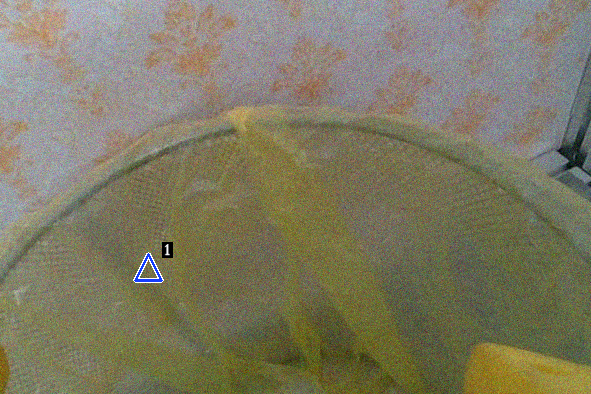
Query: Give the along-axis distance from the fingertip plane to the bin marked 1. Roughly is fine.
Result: Around 0.16 meters.
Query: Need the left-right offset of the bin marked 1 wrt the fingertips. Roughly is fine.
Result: Left: 0.05 meters.
